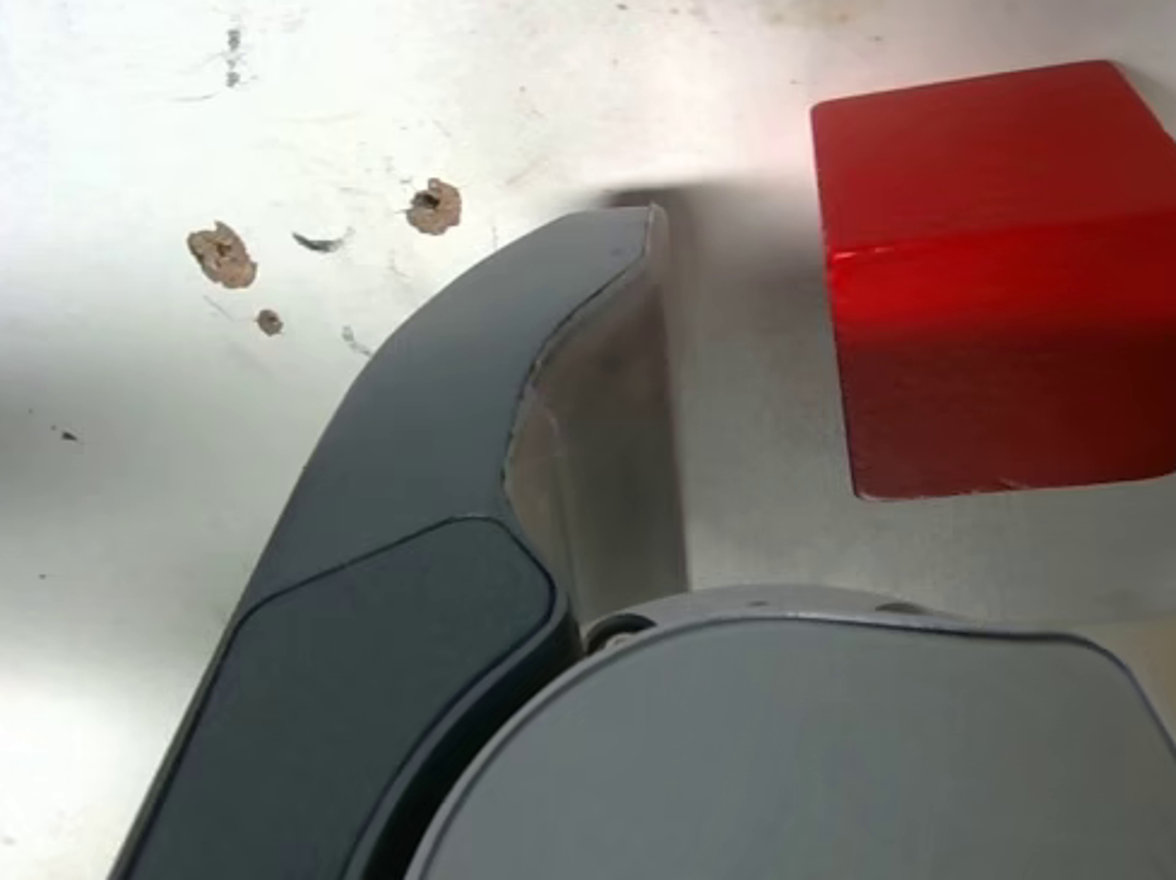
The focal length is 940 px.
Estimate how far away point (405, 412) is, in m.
0.088
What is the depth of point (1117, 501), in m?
0.173
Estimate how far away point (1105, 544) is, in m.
0.180
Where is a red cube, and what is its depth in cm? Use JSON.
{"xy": [1025, 232], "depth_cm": 9.6}
